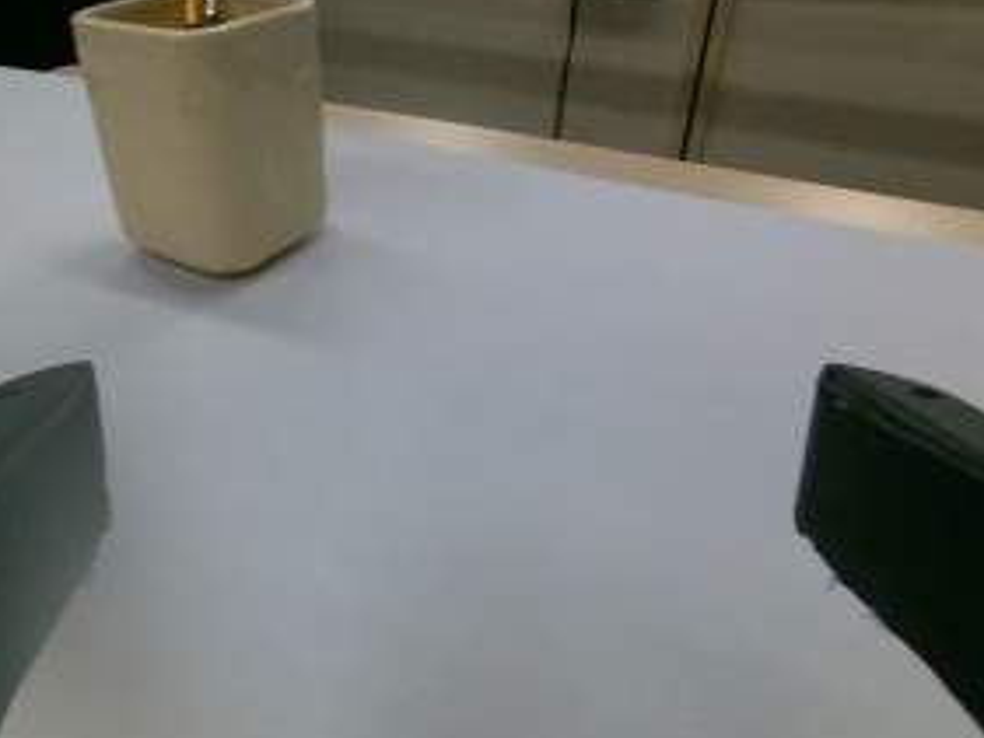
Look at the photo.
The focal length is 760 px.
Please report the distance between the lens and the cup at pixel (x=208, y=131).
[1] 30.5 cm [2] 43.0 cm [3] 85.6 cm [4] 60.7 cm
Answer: [1] 30.5 cm
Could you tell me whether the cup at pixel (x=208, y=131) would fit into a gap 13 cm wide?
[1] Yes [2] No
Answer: [1] Yes
